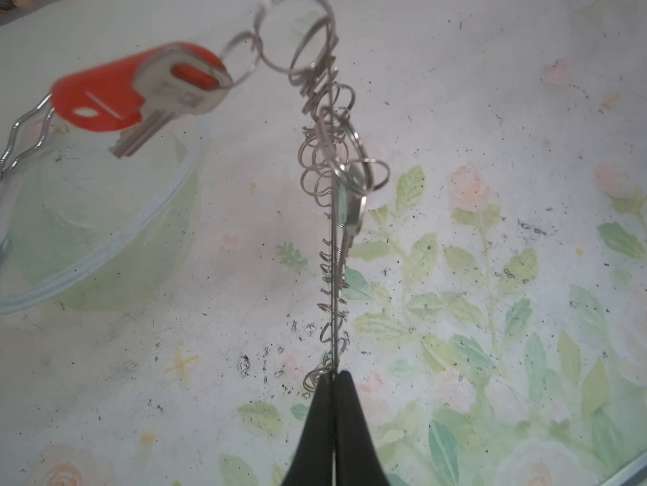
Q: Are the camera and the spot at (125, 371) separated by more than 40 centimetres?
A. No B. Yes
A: A
